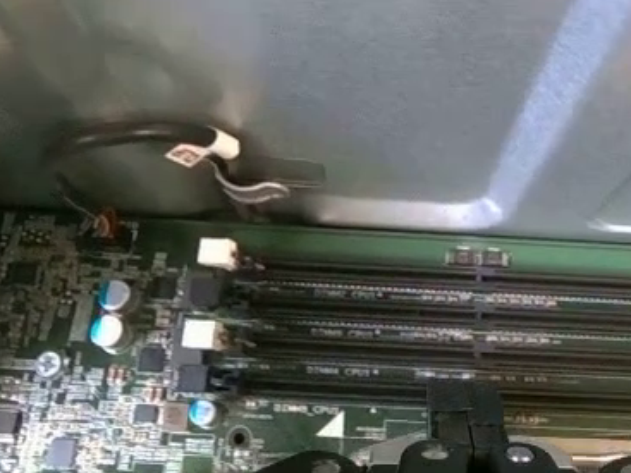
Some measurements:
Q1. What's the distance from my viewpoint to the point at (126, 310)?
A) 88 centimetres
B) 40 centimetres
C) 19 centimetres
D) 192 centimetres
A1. C

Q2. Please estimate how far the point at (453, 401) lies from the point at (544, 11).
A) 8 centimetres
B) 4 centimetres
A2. A

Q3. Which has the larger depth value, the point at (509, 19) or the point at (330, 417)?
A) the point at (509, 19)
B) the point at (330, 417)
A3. B

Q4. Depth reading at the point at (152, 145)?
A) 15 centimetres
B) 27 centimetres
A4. A

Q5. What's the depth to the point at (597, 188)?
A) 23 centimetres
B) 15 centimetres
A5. B

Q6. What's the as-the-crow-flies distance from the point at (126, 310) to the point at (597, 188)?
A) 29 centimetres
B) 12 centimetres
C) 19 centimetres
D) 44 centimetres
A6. B

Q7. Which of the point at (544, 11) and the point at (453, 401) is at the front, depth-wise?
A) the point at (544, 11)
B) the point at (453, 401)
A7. A

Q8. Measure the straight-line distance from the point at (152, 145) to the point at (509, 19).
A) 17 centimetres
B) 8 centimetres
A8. B

